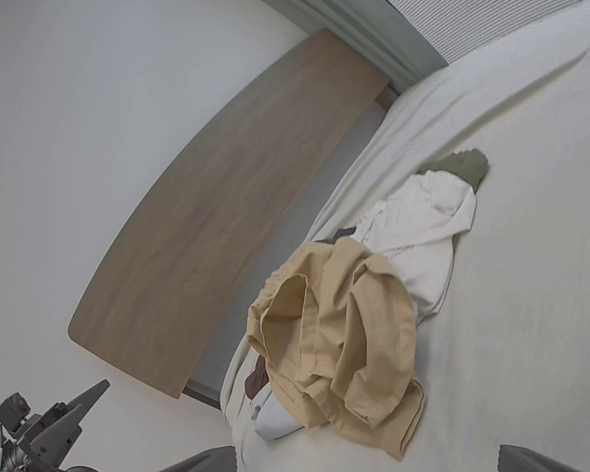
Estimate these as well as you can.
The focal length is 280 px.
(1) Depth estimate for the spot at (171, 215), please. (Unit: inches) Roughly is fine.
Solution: 34 in
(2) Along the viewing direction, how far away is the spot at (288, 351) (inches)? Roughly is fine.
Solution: 16 in
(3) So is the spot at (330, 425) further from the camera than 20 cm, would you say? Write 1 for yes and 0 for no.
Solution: 1
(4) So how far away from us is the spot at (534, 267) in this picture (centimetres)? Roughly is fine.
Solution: 20 cm
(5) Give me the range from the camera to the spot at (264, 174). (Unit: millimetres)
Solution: 973 mm
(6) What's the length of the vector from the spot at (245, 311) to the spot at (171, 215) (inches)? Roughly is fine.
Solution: 15 in
